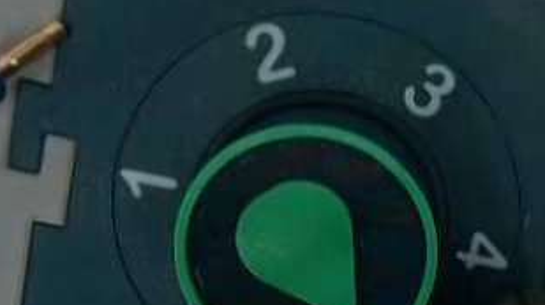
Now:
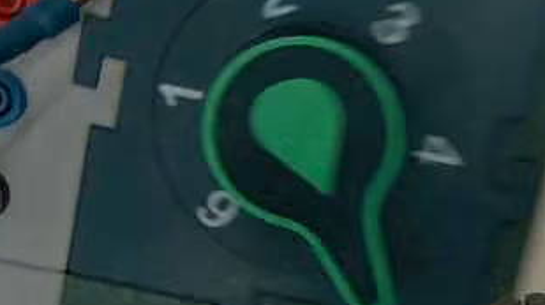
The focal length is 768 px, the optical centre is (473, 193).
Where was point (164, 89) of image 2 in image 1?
[127, 175]
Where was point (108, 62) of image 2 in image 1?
[52, 142]
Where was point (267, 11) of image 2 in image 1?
[262, 74]
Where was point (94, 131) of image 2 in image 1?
[37, 229]
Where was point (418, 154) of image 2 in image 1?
[464, 256]
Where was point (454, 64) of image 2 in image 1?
[506, 141]
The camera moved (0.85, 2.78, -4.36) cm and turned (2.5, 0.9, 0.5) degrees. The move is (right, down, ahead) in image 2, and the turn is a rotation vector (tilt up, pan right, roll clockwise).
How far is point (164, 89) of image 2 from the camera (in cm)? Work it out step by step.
Same point in image 1: (127, 175)
Lens distortion: small
Corrected for the turn = (127, 175) rotated by (-2.5, -0.9, -0.5) degrees = (112, 212)
Parallax in y = 212 - 89 = 123 px
Pixels from centre = 212 - 193 = 19 px
Depth = (focal length * move down - pixels from centre * move ahead) / parallax = (768 * 2.78 - 19 * (-4.36)) / 123 = (2135.04 - (-82.84)) / 123 = 2217.88 / 123 = 18.0 cm
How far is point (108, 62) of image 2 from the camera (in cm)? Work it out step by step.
Same point in image 1: (52, 142)
Lens distortion: small
Corrected for the turn = (52, 142) rotated by (-2.5, -0.9, -0.5) degrees = (37, 179)
Parallax in y = 179 - 62 = 117 px
Pixels from centre = 179 - 193 = -14 px
Depth = (focal length * move down - pixels from centre * move ahead) / parallax = (768 * 2.78 - (-14) * (-4.36)) / 117 = (2135.04 - 61.04) / 117 = 2074 / 117 = 17.7 cm
